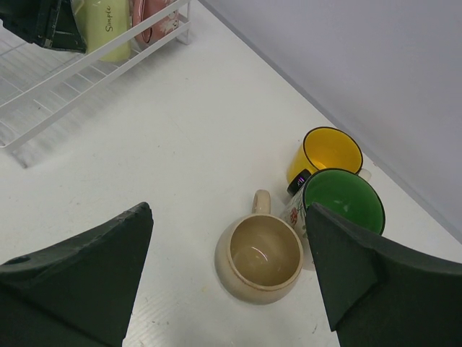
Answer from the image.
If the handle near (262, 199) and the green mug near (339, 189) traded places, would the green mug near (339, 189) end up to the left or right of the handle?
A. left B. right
A. left
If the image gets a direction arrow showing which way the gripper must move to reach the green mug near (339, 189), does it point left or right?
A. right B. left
A. right
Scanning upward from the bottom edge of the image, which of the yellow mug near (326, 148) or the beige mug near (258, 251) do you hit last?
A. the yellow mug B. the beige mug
A. the yellow mug
